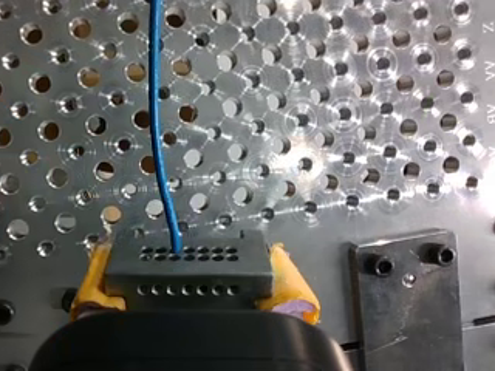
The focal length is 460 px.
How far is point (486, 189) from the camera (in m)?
0.223
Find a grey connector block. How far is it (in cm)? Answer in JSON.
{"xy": [189, 272], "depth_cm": 11.8}
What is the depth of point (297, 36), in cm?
20.5
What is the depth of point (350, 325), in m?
0.223
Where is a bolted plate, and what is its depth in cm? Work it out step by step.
Position in the image: (402, 297)
Endpoints: (355, 306), (458, 298)
Size in the image = sqrt((458 - 355)^2 + (306 - 298)^2) = 103 px
Physical size: about 5.0 cm
Depth = focal length * physical size / size in the image = 460 * 5.0 / 103 = 22.3 cm
